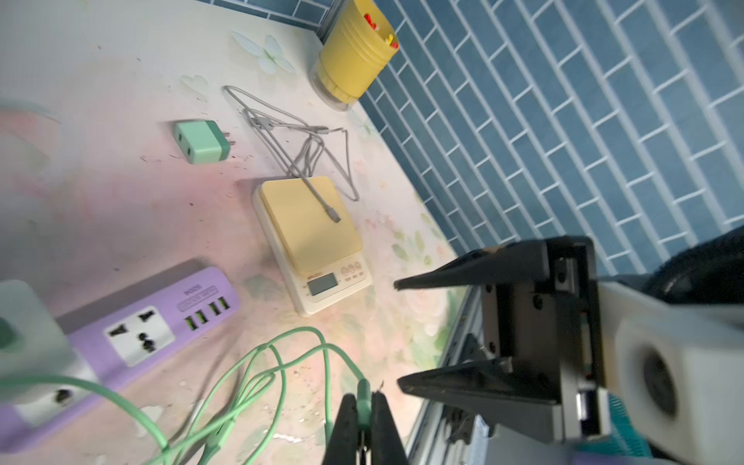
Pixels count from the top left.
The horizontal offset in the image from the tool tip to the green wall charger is 19 cm left.
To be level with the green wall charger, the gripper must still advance 26 cm.
